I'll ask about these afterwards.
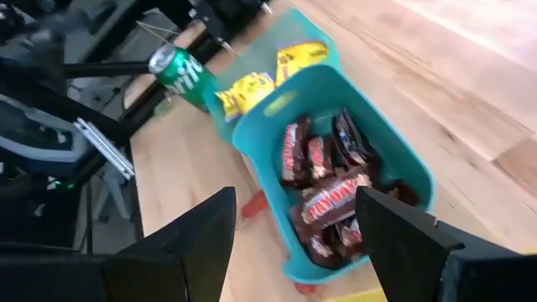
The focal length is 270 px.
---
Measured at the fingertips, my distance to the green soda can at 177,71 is 36.3 centimetres.
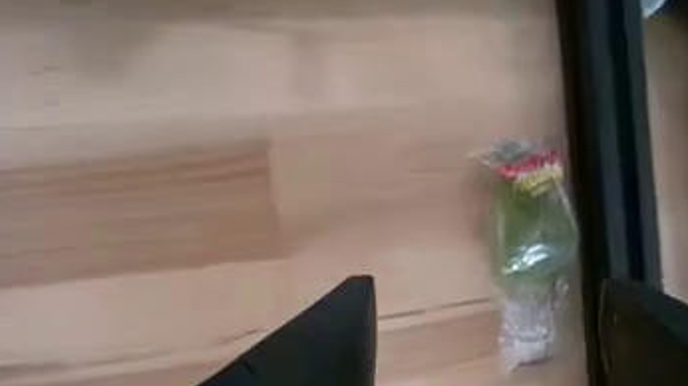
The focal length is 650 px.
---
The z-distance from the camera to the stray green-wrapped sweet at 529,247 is 22.1 centimetres.
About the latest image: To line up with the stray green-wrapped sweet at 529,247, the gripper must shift right.
